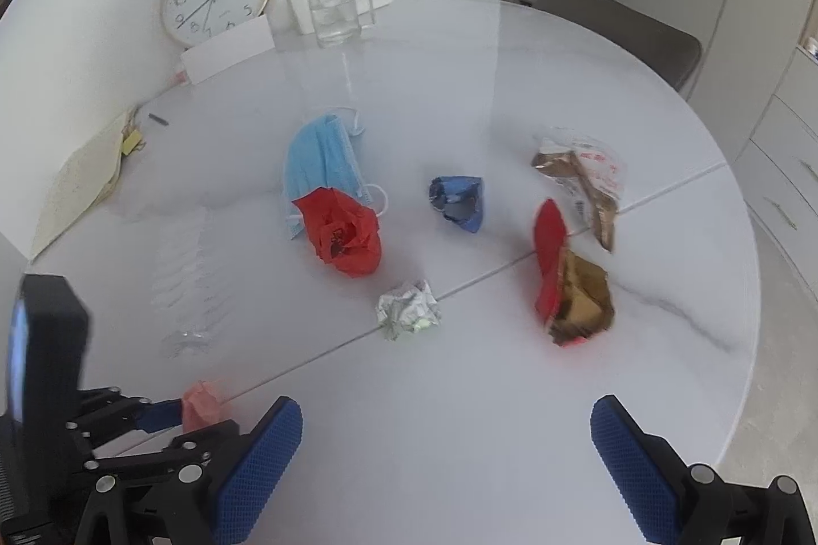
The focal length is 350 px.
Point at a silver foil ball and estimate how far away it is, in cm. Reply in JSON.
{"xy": [410, 314], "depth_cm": 22.4}
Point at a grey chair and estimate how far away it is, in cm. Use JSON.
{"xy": [618, 34], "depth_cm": 50.3}
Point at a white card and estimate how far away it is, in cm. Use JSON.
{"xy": [227, 54], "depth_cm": 47.4}
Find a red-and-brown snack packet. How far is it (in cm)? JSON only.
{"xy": [567, 279], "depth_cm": 21.9}
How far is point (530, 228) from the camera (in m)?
0.28
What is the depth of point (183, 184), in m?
0.33
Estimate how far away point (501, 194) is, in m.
0.29
